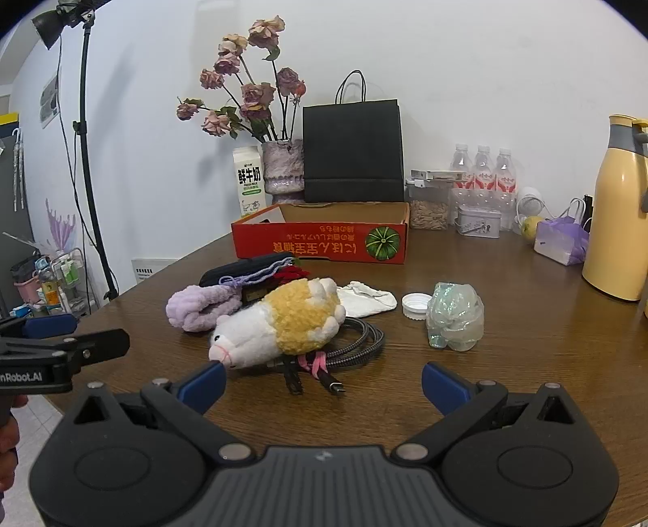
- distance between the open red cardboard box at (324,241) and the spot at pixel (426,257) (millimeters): 189
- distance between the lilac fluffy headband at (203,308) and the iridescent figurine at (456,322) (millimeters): 281
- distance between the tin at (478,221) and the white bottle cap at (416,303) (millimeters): 430
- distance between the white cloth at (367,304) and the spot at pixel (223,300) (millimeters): 177
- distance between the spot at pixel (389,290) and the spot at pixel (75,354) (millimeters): 374
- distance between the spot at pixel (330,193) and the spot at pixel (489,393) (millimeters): 730
